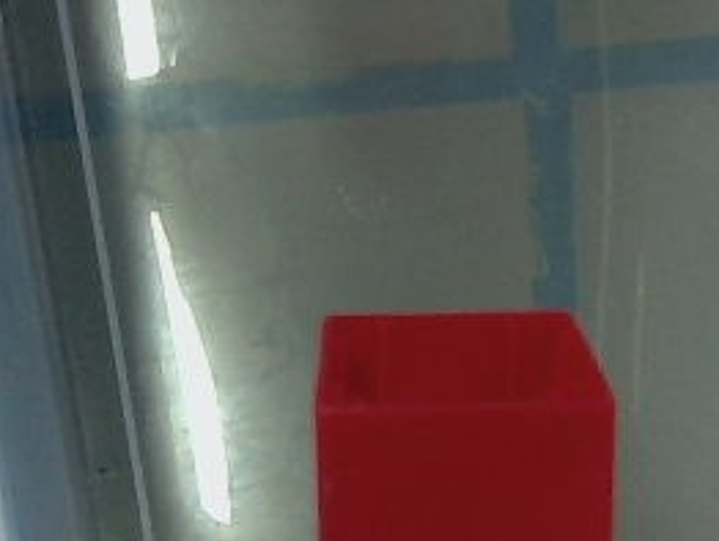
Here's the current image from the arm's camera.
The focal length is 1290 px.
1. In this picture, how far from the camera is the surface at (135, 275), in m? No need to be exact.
Its depth is about 0.29 m.
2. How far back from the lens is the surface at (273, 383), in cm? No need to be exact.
It's about 30 cm away.
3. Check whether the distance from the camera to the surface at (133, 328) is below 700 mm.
yes
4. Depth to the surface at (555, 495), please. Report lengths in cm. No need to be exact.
It's roughly 14 cm from the lens.
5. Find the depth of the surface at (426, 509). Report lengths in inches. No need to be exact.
I'd estimate 5 in.
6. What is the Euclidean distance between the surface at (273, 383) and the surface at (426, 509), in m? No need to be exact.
Approximately 0.17 m.
